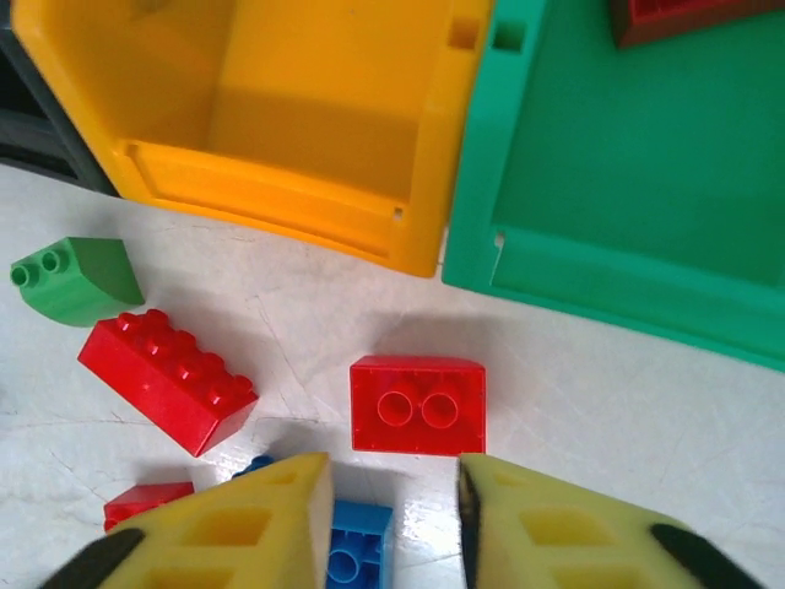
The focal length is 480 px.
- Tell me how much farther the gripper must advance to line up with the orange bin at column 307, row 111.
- 13.3 cm
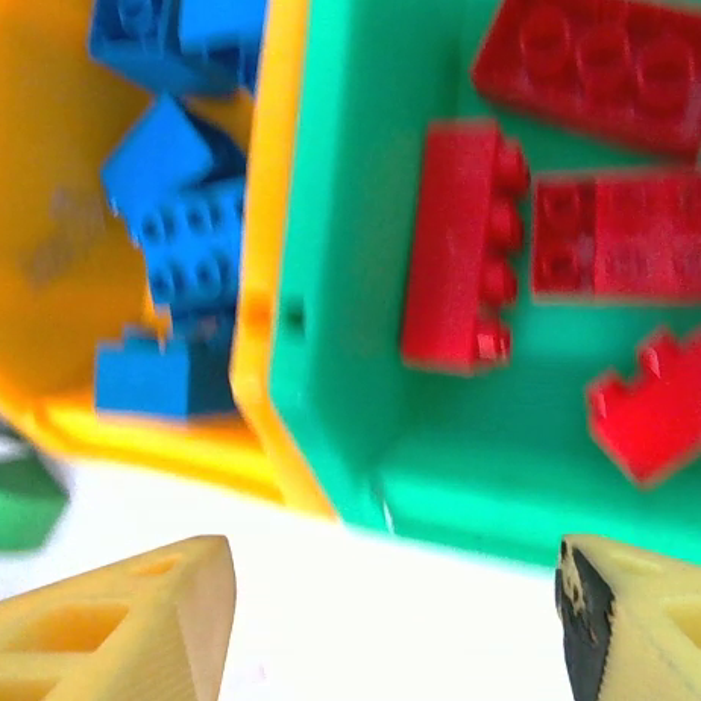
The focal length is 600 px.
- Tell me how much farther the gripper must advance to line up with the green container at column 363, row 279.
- 6.1 cm
